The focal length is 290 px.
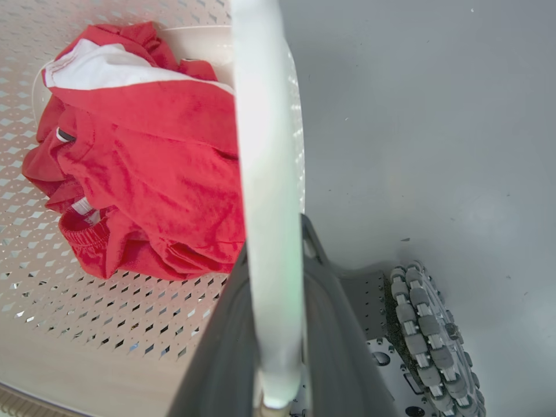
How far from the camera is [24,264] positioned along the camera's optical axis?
0.27m

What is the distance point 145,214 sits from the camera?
22.0 centimetres

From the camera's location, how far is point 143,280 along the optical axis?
0.883 feet

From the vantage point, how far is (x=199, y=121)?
0.19 meters

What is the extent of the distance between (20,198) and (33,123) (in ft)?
0.26

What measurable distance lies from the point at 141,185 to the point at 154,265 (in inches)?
3.07

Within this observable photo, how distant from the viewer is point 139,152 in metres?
0.21

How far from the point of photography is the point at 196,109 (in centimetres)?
19.1

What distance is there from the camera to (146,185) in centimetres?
21.7

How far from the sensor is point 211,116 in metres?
0.20

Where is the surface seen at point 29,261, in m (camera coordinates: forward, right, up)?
(0.268, -0.243, -0.052)

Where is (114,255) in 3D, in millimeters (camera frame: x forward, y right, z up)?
(247, -144, -41)

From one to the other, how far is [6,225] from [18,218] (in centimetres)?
1.2

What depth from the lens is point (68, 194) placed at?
0.26 m

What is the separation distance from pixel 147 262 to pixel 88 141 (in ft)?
0.37

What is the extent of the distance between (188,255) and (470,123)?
257 mm

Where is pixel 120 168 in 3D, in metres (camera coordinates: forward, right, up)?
(0.219, -0.123, 0.031)
